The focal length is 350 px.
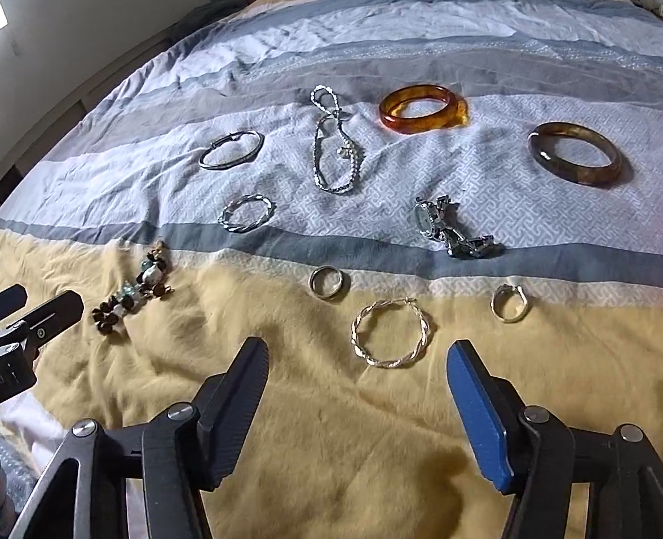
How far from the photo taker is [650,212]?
15.2 cm

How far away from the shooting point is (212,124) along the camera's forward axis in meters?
0.386

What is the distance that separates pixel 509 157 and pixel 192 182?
27.7 centimetres

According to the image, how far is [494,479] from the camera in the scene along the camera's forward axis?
0.208ft

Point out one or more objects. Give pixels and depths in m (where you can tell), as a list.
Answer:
- dark mottled brown bangle [575, 153]
- translucent amber bangle [423, 108]
- silver wristwatch [448, 226]: 0.198 m
- twisted silver hoop [393, 334]
- smaller twisted bangle [248, 212]
- thin silver bangle [231, 149]

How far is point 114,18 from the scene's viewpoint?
45.88 inches

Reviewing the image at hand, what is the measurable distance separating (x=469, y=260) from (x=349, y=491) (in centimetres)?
13.3

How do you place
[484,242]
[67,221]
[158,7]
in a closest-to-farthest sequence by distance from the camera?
[484,242], [67,221], [158,7]

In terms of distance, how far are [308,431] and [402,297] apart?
0.275 feet

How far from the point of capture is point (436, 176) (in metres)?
0.227

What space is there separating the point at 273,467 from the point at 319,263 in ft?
0.390

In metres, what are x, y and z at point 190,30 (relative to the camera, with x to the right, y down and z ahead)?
(-0.790, -1.265, 1.433)

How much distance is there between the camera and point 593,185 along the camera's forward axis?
179mm

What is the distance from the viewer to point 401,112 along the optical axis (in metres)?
0.298

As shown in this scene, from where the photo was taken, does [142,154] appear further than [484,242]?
Yes

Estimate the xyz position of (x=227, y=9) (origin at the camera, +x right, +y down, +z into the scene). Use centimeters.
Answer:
(-59.4, -138.6, 143.0)

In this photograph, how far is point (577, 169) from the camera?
184 mm

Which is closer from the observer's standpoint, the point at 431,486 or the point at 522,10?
the point at 431,486
